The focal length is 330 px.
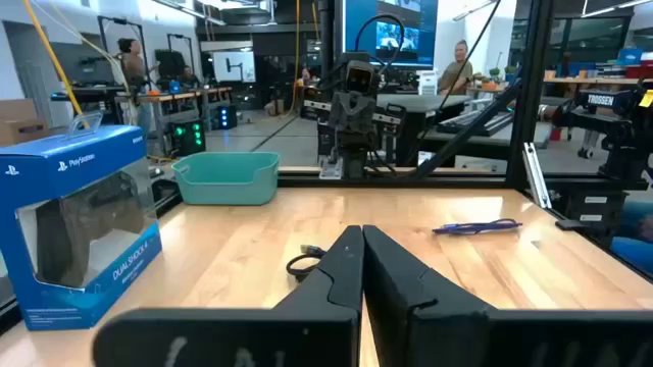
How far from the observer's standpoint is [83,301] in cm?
33.0

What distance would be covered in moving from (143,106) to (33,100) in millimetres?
1134

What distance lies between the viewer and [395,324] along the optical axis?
69mm

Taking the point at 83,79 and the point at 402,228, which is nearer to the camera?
the point at 402,228

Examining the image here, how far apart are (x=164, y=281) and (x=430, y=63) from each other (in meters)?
1.470

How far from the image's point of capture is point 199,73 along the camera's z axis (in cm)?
539.3

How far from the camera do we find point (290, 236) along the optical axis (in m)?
0.531

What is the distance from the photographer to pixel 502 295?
14.94 inches

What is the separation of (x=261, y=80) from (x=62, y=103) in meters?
2.781

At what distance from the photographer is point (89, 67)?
3813mm

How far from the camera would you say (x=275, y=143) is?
4918 millimetres

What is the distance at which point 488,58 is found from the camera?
5038 mm

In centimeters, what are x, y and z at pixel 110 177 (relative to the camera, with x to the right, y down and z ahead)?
(-25.0, -1.0, 37.5)

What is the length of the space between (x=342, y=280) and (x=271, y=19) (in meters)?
6.142

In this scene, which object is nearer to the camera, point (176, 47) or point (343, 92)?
point (343, 92)

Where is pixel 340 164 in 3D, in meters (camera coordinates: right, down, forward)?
(0.028, -0.056, 0.840)

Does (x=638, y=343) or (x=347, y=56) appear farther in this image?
(x=347, y=56)
